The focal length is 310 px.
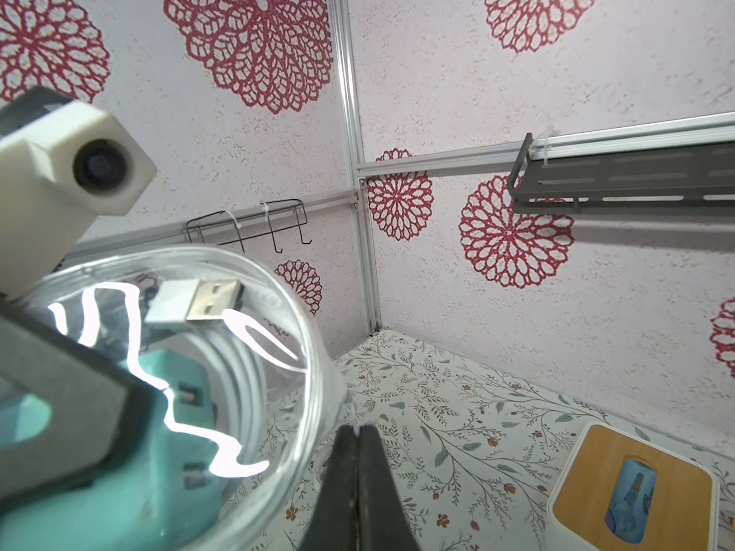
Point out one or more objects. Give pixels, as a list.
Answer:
- tilted clear jar (317, 371)

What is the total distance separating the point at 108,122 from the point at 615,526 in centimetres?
51.5

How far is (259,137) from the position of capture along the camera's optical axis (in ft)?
2.079

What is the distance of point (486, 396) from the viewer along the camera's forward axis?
60.7cm

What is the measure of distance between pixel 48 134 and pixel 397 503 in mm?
157

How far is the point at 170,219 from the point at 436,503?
0.604 metres

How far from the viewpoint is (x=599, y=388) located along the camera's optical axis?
1.878 feet

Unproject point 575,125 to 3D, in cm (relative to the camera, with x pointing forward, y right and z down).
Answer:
(48.0, 31.9, -21.5)

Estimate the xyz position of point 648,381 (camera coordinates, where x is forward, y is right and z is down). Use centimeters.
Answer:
(52.0, 45.9, 16.1)

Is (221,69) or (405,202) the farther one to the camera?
(405,202)

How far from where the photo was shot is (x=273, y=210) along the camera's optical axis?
0.653 meters

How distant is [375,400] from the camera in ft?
2.069

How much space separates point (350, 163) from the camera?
0.801 meters

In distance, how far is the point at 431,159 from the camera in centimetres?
64.0

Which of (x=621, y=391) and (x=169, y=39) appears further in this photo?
(x=621, y=391)

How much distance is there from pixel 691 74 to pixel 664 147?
0.270 ft

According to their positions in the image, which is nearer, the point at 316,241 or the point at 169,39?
the point at 169,39

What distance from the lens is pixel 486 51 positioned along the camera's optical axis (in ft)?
1.752
